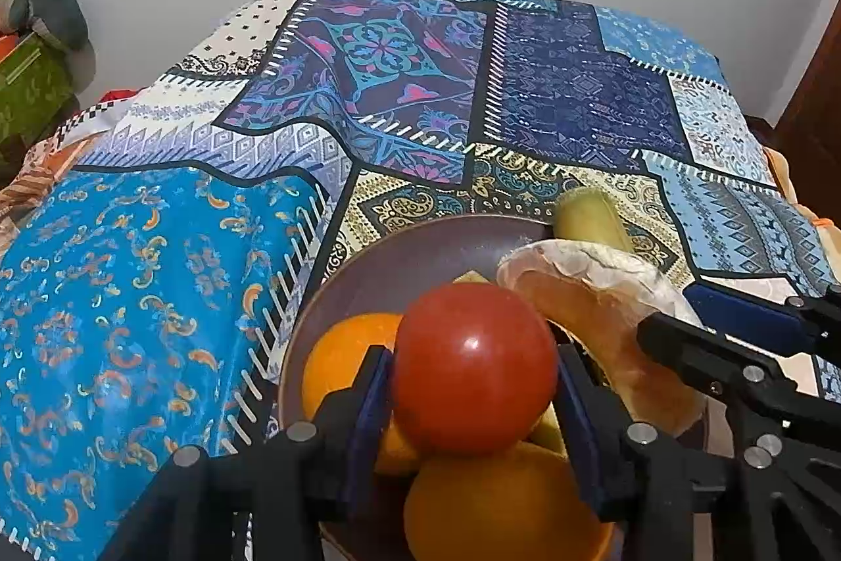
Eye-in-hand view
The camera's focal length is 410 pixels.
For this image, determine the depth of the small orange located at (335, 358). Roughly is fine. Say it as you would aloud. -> thirteen centimetres
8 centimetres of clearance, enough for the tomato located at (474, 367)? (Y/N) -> Y
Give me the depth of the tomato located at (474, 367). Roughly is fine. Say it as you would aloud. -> nine centimetres
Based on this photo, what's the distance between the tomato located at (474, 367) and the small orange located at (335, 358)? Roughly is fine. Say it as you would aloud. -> six centimetres
